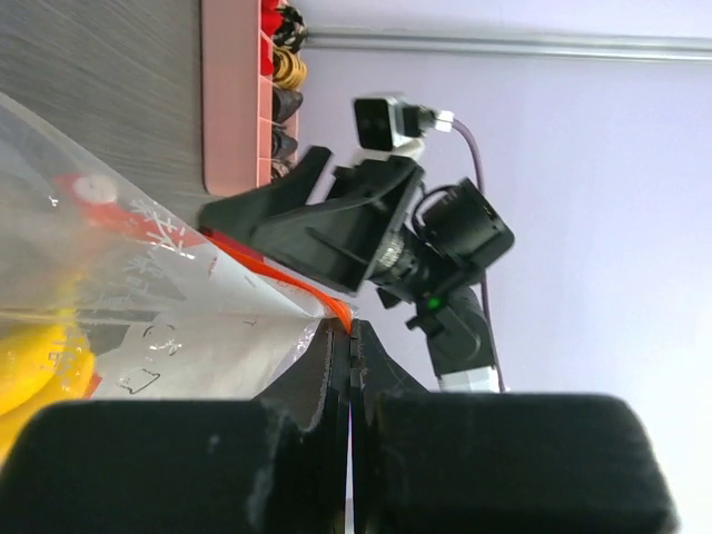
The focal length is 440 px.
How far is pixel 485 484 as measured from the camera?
0.030 metres

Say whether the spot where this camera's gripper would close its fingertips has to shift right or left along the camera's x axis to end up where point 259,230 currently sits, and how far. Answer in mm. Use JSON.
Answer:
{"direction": "left", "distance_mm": 51}

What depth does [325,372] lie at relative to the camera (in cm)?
9.4

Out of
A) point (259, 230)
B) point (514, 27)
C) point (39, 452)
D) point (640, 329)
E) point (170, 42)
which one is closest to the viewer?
point (39, 452)

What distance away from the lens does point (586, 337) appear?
811mm

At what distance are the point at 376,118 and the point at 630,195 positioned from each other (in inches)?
25.29

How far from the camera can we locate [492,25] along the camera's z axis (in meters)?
0.736

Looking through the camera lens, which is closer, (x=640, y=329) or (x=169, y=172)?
(x=169, y=172)

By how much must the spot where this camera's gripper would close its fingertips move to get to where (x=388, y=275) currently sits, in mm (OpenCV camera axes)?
(29, -14, 201)

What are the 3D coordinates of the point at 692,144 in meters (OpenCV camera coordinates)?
(0.586, -0.219, 0.754)

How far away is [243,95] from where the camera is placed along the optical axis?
579 mm

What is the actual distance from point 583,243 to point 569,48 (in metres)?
0.339

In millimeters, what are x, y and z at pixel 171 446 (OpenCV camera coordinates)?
(-14, 13, 32)

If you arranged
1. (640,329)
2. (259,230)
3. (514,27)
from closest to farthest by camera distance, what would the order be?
(259,230) → (514,27) → (640,329)

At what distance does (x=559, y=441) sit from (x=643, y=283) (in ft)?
2.989

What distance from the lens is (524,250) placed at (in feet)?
2.630

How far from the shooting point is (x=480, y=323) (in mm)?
377

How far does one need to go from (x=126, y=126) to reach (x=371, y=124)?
258mm

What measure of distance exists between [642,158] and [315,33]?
0.623 meters

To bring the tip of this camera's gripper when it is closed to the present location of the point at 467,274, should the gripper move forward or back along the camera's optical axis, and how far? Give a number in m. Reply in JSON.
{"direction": "forward", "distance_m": 0.220}

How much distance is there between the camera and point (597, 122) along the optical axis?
2.513 feet

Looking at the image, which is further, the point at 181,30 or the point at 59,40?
the point at 181,30

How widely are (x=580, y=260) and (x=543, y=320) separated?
0.129 metres

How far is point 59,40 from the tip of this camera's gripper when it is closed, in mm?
361

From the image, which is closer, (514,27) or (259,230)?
(259,230)

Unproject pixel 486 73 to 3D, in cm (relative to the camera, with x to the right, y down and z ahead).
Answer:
(23.2, -34.9, 77.6)

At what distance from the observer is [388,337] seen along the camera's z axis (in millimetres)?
845
